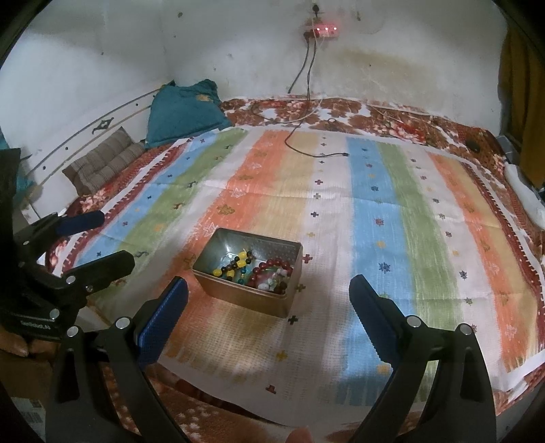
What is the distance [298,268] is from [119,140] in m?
0.97

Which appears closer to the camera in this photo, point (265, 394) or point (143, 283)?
point (265, 394)

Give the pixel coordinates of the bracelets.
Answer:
(269, 273)

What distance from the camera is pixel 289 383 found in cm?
19.6

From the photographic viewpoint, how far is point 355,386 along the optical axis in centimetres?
18.3

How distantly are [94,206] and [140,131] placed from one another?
1.968ft

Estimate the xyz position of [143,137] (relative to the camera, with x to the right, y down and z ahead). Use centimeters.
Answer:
(-70.1, -46.7, 92.3)

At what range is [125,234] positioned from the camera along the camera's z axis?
0.42 meters

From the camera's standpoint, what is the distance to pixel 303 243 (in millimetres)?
375

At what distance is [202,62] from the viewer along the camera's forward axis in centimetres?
93.8

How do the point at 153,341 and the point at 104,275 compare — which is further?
the point at 104,275

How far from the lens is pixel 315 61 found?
81.0 cm

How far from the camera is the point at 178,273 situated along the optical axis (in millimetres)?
332

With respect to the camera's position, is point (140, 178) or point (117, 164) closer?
point (140, 178)

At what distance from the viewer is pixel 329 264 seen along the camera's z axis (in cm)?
33.3

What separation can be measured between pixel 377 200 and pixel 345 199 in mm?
78

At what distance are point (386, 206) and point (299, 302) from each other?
29.4 cm

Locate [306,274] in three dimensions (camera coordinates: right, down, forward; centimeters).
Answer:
(5.5, 8.2, 32.7)
